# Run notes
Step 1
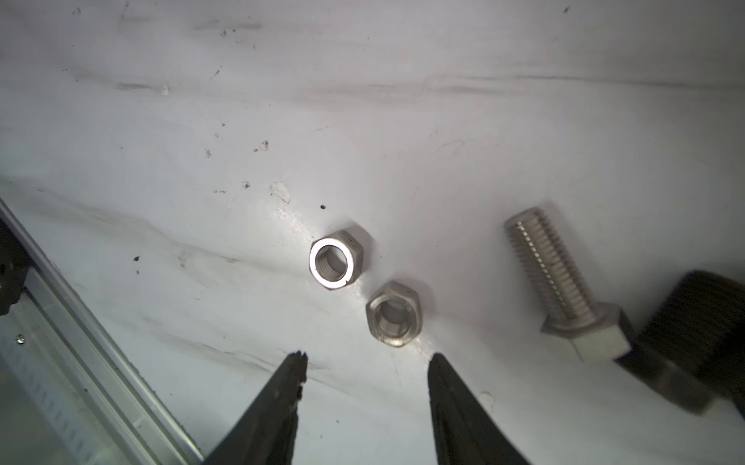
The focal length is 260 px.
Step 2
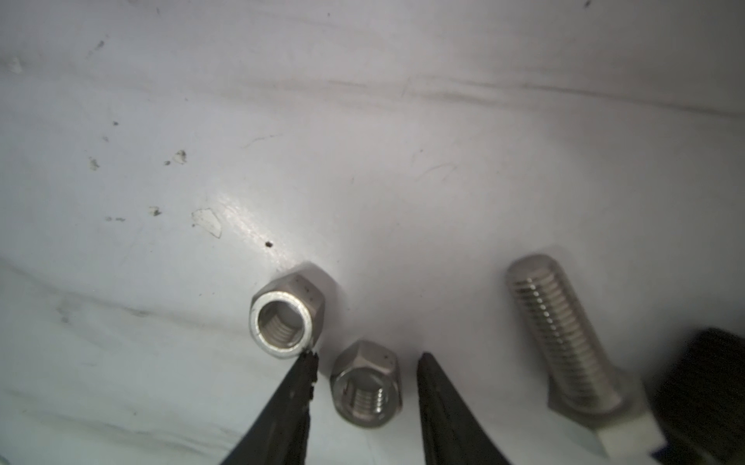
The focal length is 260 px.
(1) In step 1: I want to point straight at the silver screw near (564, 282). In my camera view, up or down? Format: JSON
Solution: {"result": "up"}
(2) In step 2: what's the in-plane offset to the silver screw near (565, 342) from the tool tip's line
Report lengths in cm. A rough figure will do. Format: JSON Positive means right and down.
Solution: {"right_cm": 6, "down_cm": -3}
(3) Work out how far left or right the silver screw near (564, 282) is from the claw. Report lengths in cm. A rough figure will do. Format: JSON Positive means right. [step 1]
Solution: {"right_cm": 7}
